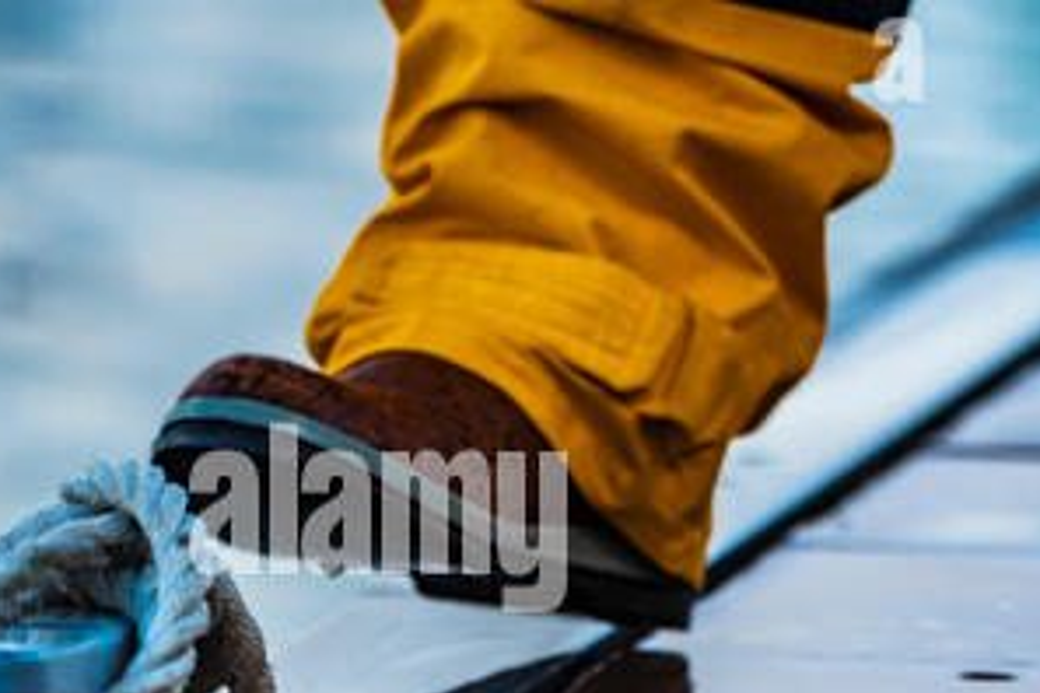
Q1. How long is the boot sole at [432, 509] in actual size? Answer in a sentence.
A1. The span of the boot sole at [432, 509] along its longest direction is 1.0 feet.

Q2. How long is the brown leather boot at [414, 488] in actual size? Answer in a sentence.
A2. The span of the brown leather boot at [414, 488] along its longest direction is 0.9 feet.

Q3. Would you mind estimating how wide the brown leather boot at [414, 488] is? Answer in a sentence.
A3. Side to side, the width of the brown leather boot at [414, 488] is about 0.4 feet.

